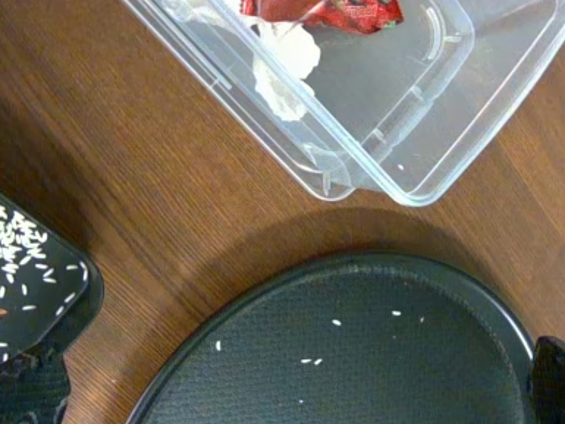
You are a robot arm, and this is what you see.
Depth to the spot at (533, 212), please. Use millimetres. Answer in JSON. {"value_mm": 408}
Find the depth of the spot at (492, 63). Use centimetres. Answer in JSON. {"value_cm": 30.6}
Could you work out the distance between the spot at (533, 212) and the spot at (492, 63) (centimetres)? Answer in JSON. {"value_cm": 16.4}
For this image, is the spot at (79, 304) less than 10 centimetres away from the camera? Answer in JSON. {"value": false}
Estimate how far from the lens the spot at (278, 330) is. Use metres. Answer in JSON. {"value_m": 0.331}
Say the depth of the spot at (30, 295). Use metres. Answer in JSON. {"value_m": 0.278}
